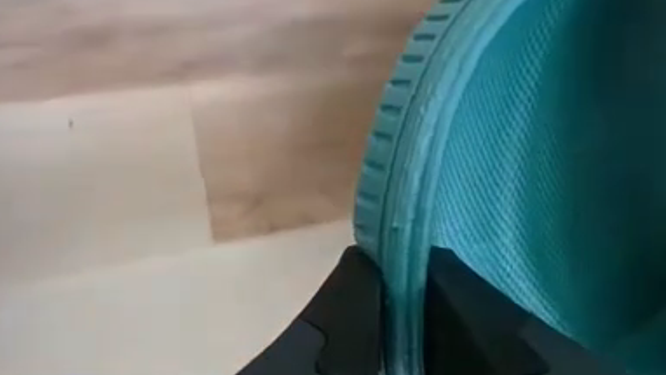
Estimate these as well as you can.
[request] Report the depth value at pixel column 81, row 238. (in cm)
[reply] Approx. 15.1 cm
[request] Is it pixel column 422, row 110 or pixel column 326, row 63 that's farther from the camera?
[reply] Pixel column 326, row 63
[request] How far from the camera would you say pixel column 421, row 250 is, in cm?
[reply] Approx. 9.2 cm
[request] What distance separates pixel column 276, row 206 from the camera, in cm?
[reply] Approx. 16.7 cm
